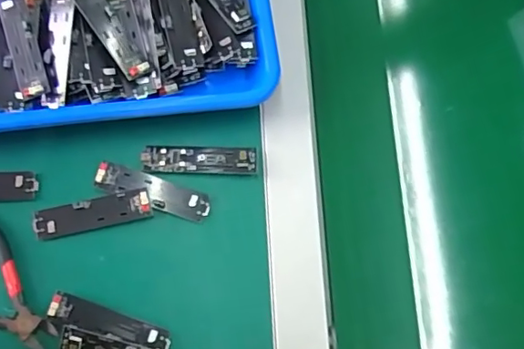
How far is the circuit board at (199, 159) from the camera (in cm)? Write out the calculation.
Edges: (140, 159), (257, 162)
Actual size ≈ 9.4 cm
Size in pixels = √((257 - 140)² + (162 - 159)²) = 117 px
Focal length ≈ 550 px
Distance from the camera = focal length · actual size / size in pixels = 550 · 9.4 / 117 = 44.2 cm
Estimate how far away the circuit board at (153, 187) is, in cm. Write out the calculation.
Edges: (96, 170), (209, 212)
Actual size ≈ 9.6 cm
Size in pixels = √((209 - 96)² + (212 - 170)²) = 121 px
Distance from the camera = focal length · actual size / size in pixels = 550 · 9.6 / 121 = 43.6 cm
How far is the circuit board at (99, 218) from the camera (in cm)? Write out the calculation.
Edges: (32, 228), (150, 201)
Actual size ≈ 9.4 cm
Size in pixels = √((150 - 32)² + (228 - 201)²) = 121 px
Distance from the camera = focal length · actual size / size in pixels = 550 · 9.4 / 121 = 42.7 cm
